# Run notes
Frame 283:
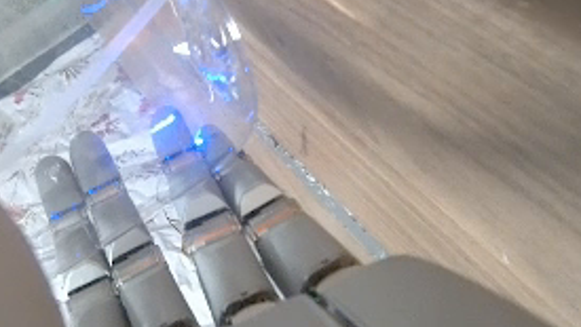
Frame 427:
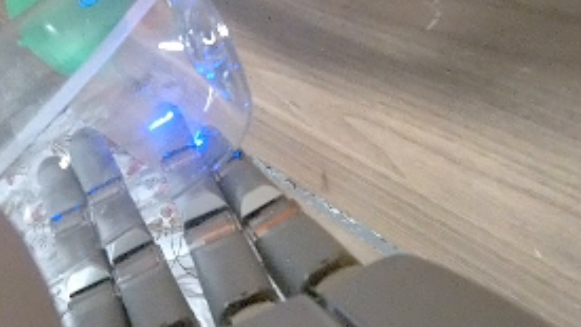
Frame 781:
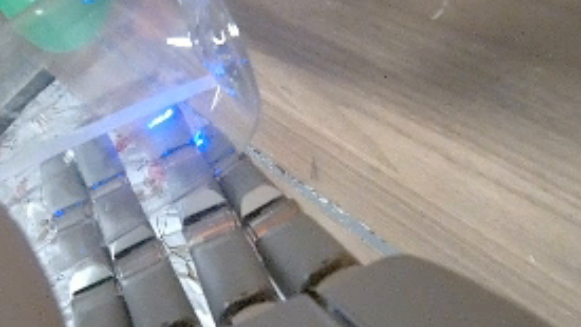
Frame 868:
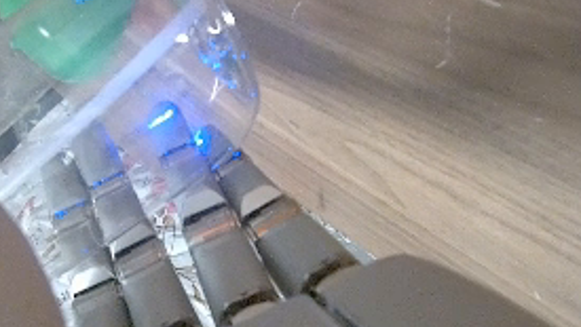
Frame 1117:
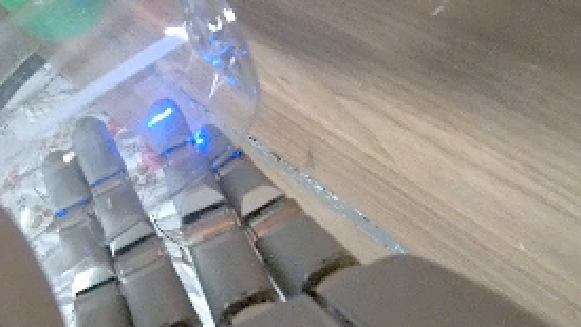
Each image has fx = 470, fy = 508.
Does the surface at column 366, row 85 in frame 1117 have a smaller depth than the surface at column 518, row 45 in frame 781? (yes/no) No
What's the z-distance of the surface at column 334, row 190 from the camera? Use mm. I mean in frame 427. 304
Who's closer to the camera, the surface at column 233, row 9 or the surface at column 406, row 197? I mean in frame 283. surface at column 406, row 197
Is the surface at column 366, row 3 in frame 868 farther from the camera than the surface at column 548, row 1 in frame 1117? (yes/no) Yes
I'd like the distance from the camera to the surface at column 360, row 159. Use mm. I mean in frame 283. 232
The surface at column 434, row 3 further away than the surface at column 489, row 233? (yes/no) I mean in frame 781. No
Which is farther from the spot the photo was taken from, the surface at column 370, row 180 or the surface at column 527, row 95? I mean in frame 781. surface at column 370, row 180
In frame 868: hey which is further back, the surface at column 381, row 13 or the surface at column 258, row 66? surface at column 258, row 66
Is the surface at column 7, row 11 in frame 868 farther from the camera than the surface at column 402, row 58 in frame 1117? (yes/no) Yes
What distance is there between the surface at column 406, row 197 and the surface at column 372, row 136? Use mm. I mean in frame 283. 27
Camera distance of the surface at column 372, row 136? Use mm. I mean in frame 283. 210
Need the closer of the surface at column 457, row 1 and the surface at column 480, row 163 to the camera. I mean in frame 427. surface at column 457, row 1
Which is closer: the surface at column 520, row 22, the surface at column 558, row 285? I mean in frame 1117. surface at column 520, row 22
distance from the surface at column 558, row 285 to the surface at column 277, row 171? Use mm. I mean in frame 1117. 180
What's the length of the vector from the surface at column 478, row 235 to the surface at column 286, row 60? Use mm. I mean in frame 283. 108
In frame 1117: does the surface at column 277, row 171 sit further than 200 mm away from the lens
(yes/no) Yes
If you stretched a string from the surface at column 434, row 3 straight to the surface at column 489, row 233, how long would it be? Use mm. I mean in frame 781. 98
